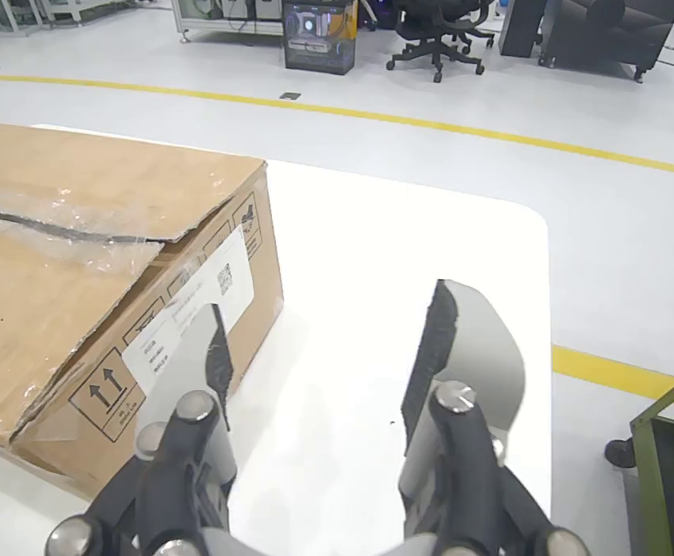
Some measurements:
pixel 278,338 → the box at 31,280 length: 21.9cm
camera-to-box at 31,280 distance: 20.5cm
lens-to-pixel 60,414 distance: 16.8cm
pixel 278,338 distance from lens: 38.4cm
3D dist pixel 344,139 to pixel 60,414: 211.7cm
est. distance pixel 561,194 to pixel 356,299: 176.7cm
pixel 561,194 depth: 181.3cm
